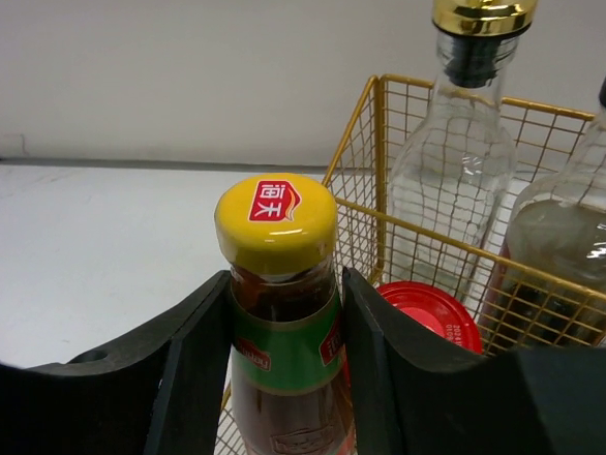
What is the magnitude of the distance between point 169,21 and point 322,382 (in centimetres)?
45.4

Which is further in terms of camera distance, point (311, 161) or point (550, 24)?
point (311, 161)

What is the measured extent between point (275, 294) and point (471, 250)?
0.12m

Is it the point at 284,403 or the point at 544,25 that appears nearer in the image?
the point at 284,403

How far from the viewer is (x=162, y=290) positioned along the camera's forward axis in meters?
0.46

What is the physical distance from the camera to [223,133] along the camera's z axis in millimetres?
560

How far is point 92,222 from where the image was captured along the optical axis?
54.9 centimetres

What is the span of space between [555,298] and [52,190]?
2.155 ft

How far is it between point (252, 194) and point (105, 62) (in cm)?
50.3

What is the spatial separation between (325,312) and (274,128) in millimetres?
446

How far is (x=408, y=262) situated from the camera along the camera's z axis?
22.8 centimetres

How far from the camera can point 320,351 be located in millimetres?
126

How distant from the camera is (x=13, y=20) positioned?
0.49m

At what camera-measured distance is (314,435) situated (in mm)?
142

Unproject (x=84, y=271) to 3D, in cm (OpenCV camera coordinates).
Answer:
(-26.5, 5.3, 49.3)

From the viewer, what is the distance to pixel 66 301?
1.534 feet

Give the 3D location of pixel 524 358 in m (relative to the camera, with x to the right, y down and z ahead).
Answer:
(0.019, 0.011, 0.035)

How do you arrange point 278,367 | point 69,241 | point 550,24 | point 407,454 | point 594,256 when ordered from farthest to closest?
point 69,241
point 550,24
point 594,256
point 278,367
point 407,454

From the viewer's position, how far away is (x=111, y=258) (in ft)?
1.64

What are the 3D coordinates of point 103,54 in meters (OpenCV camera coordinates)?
(-0.247, -0.215, 0.502)

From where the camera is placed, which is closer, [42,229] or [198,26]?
[198,26]

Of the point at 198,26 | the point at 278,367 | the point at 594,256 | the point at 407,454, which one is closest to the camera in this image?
the point at 407,454
